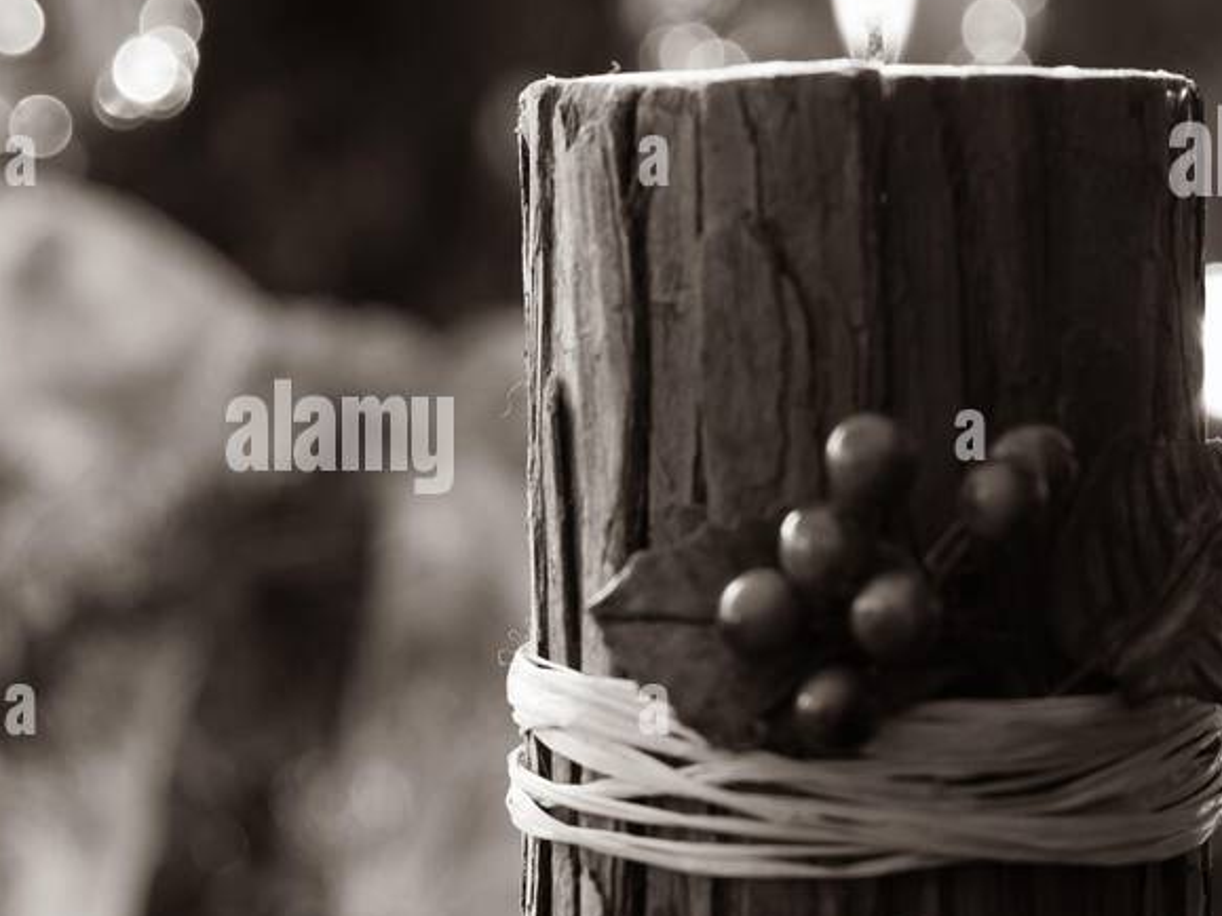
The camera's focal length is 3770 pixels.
### What is the longest measurement of the candle top rim seen at (845, 66)? Tell me briefly.
around 7.2 cm

### What depth would a depth sensor at the camera report for the lit candle seen at (731, 421)? Tell me briefly.
Around 40.7 cm.

